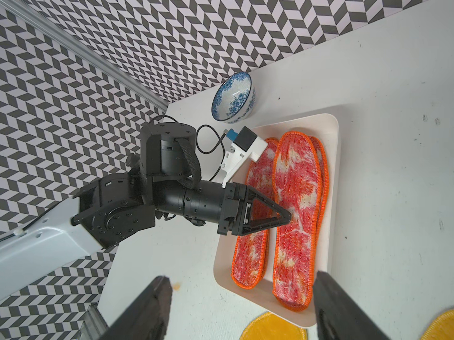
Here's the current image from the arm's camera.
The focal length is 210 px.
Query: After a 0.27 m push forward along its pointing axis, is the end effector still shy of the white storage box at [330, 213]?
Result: no
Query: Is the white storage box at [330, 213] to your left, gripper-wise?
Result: no
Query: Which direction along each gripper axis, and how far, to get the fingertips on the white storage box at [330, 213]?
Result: right: 0.138 m, down: 0.093 m, forward: 0.159 m
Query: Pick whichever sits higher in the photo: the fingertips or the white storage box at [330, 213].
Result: the white storage box at [330, 213]
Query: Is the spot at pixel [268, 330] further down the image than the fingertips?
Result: yes
